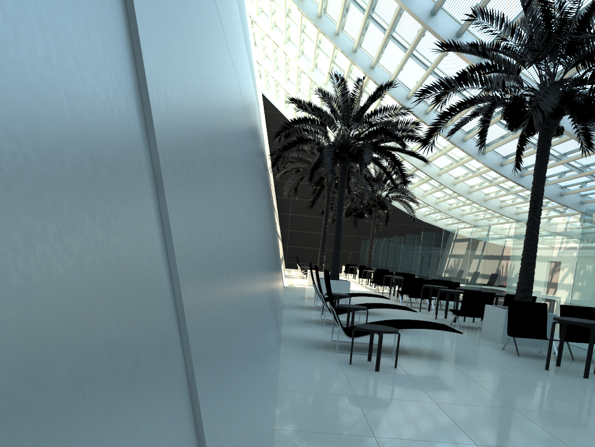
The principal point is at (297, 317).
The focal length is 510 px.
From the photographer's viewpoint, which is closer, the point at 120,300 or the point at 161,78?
the point at 120,300

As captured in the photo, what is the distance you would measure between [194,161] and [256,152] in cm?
722

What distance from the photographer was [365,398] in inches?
200

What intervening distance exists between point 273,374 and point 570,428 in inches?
111

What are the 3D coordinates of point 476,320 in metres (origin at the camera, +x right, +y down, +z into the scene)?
(4.74, 0.08, 13.40)

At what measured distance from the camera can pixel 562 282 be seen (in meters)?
10.9

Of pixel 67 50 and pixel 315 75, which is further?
pixel 315 75

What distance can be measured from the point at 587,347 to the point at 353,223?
1103 inches

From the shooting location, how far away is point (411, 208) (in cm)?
2862

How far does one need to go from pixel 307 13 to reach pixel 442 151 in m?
8.49

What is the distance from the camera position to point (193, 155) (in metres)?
1.83

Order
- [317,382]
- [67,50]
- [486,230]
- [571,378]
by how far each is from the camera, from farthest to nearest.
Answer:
[486,230]
[571,378]
[317,382]
[67,50]

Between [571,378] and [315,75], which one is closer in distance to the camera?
[571,378]

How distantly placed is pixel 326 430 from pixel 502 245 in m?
11.7

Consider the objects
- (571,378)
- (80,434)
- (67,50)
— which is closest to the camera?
(80,434)

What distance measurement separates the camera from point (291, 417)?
14.1ft

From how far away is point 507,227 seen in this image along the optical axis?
45.4 feet

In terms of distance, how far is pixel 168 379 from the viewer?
116 centimetres

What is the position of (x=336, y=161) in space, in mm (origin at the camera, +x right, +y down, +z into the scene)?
(1230, -4898, 15889)

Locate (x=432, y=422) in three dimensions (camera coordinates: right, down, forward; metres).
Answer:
(1.19, 0.93, 4.50)

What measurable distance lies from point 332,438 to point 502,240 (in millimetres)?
11921

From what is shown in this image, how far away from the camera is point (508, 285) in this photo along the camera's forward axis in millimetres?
12400

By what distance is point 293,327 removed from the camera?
941cm
